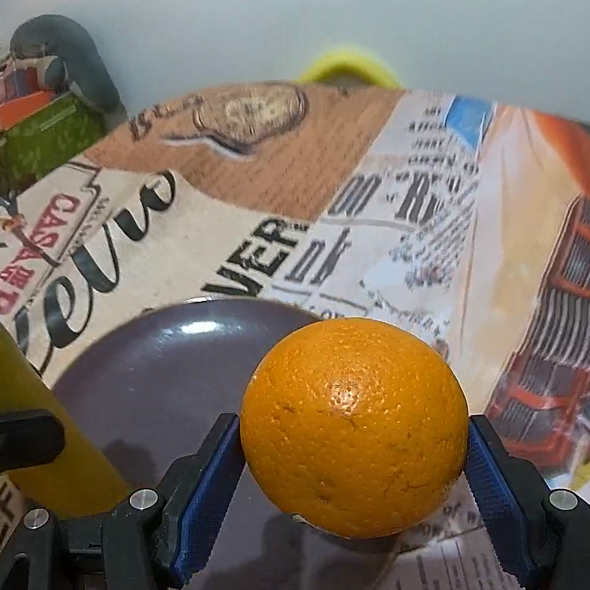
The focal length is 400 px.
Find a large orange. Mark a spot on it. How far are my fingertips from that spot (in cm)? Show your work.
Where the fingertips would meet: pixel (353, 433), depth ≈ 12.9 cm
Large orange: pixel (352, 413), depth ≈ 8.5 cm
Forward = object depth - fingertip depth = 8.5 - 12.9 = -4.4 cm
Right of the fingertips ≈ 0.0 cm
Down from the fingertips ≈ -1.7 cm
Straight-line distance = sqrt(forward^2 + right^2 + down^2) = sqrt((-4.4)^2 + 0.0^2 + (-1.7)^2) = 4.7 cm
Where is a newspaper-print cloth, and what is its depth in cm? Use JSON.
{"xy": [497, 231], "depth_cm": 25.4}
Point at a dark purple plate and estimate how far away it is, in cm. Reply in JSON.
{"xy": [151, 387], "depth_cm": 19.4}
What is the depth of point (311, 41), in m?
0.920
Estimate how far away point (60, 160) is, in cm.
103.2
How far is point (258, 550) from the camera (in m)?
0.142
